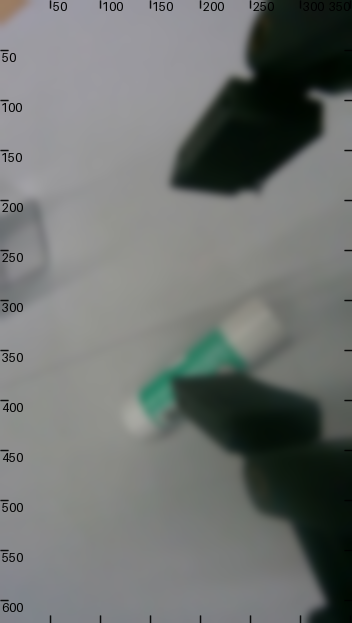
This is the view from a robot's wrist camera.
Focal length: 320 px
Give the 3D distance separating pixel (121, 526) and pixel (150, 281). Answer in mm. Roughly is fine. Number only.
150

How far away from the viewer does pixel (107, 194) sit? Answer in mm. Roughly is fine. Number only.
219

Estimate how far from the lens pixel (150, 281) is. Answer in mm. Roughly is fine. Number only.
201

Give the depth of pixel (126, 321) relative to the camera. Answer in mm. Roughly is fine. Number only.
203

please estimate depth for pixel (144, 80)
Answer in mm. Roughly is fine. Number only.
219

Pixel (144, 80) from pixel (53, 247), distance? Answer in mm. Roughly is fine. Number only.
132

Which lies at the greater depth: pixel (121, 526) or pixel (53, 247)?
pixel (53, 247)

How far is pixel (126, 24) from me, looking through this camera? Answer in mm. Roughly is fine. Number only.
229

